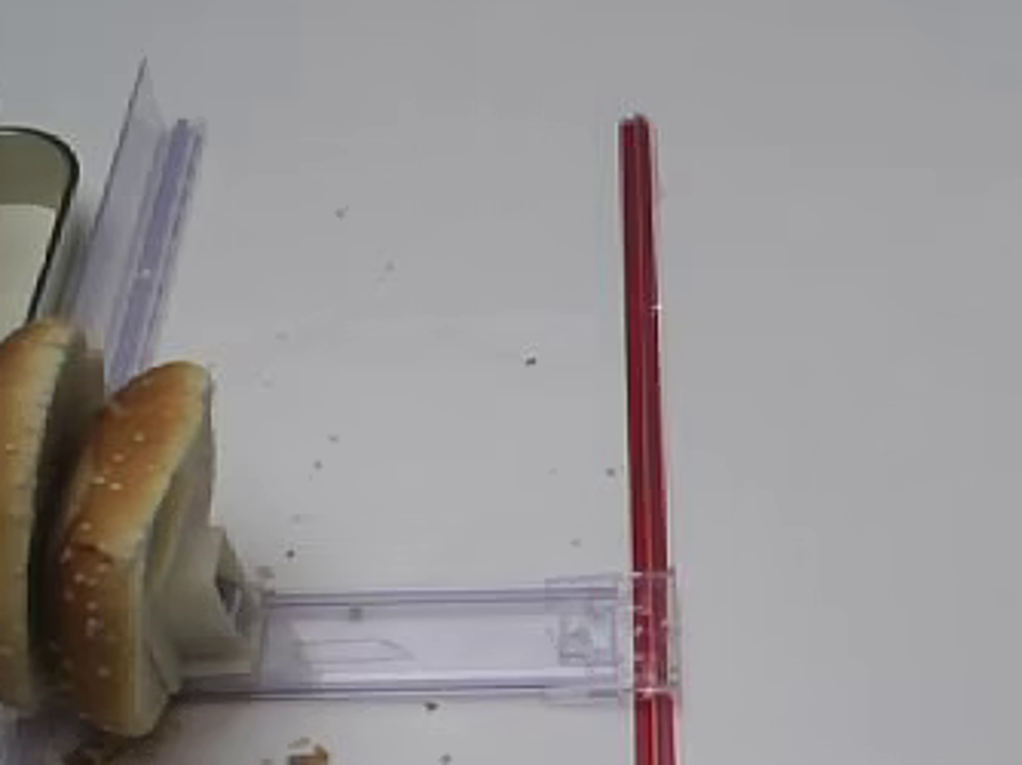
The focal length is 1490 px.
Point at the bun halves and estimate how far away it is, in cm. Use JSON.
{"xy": [71, 537], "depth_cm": 31.4}
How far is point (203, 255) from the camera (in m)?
0.485
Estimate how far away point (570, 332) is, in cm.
45.8
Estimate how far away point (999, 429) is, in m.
0.426
